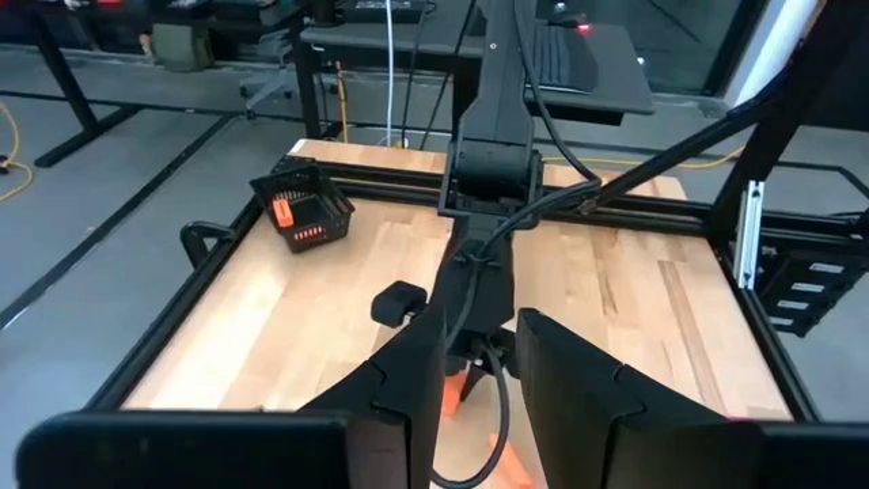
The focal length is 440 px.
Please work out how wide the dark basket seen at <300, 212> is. 11.5 centimetres
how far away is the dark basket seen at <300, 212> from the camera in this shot 70.9 centimetres
